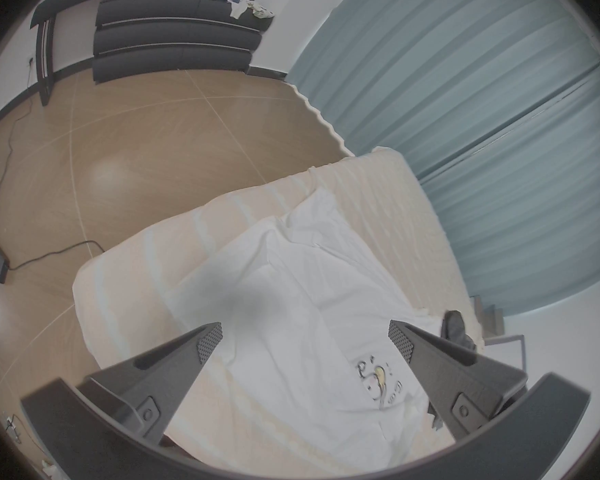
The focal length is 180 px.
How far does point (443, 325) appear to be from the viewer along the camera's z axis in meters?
0.551

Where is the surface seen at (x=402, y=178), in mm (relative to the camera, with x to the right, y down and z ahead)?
(527, -315, 806)

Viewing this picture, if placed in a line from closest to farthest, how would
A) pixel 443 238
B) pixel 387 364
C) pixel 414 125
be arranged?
pixel 387 364
pixel 443 238
pixel 414 125

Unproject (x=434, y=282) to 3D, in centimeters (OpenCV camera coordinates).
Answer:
(56.3, 18.0, 62.2)

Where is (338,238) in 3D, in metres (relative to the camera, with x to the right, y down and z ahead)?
(0.083, -0.004, 0.374)

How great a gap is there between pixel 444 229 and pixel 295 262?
1529mm

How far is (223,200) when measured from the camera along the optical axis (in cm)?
27.6

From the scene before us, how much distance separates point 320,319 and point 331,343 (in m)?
0.046

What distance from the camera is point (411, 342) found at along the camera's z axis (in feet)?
0.224

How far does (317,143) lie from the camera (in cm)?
128.9

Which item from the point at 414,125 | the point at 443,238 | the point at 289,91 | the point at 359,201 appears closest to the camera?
the point at 359,201

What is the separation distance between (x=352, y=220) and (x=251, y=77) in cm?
166.7

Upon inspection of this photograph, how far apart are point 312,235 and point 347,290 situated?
5.03 inches

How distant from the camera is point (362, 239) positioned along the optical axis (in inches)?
16.49

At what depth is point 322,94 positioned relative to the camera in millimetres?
1357

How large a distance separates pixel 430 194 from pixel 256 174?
1.299m

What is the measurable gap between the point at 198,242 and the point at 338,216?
29.6 cm

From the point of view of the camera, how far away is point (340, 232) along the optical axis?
1.261ft

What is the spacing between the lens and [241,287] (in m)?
0.221

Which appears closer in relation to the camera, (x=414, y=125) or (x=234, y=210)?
(x=234, y=210)

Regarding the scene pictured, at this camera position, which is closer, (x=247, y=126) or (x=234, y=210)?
(x=234, y=210)

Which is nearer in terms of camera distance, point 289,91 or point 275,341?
point 275,341

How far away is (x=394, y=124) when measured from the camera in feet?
3.722
